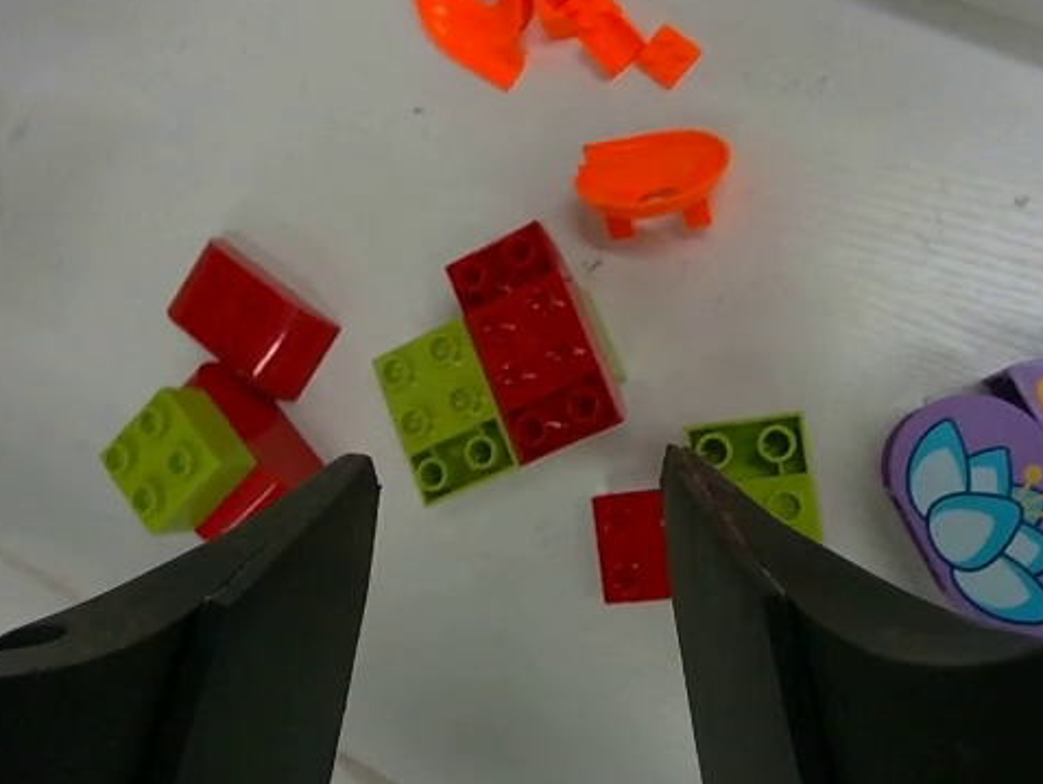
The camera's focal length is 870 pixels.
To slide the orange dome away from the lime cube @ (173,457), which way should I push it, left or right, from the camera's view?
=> Right.
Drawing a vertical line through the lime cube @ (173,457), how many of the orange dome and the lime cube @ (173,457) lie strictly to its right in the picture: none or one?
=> One.
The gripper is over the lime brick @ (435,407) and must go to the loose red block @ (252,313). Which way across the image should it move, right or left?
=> Left.
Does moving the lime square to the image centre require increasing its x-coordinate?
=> No.
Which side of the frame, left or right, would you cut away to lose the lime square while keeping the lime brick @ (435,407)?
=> Right.
